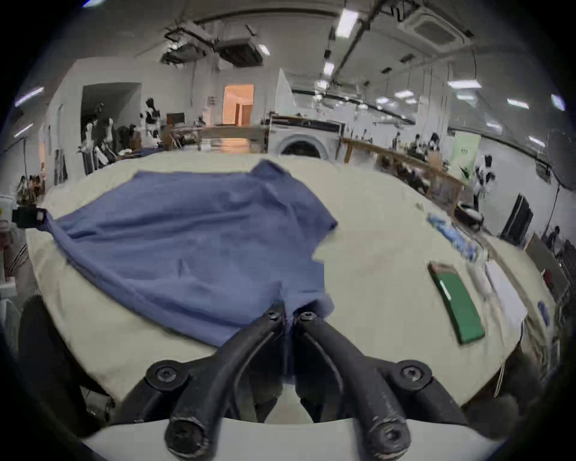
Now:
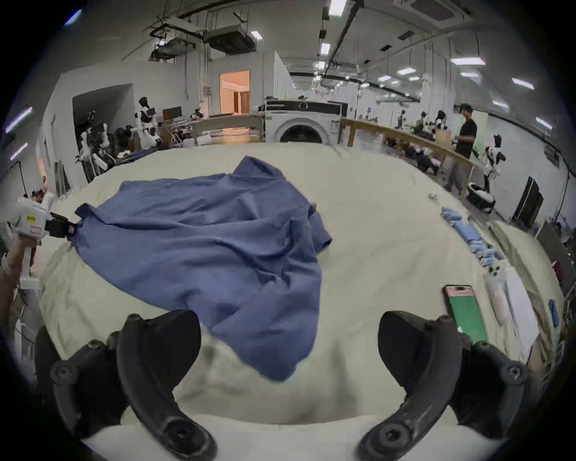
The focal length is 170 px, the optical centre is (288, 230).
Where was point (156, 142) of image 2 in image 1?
[157, 145]
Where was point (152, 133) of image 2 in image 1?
[154, 135]
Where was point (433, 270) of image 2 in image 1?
[419, 255]
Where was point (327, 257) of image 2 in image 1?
[332, 235]
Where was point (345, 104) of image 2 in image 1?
[343, 124]
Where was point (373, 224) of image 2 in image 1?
[367, 220]
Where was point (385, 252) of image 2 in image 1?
[377, 238]
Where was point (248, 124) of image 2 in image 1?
[251, 136]
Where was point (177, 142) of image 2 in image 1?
[177, 147]
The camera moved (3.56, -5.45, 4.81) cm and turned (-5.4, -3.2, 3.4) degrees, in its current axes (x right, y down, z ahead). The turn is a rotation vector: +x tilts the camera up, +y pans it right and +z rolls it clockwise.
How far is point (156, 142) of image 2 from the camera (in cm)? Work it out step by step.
Same point in image 1: (157, 145)
Lens distortion: too large to triangulate
Depth by eye: about 256.3 cm
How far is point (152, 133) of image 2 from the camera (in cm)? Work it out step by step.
Same point in image 1: (154, 135)
Lens distortion: too large to triangulate
Depth by eye: about 246.0 cm
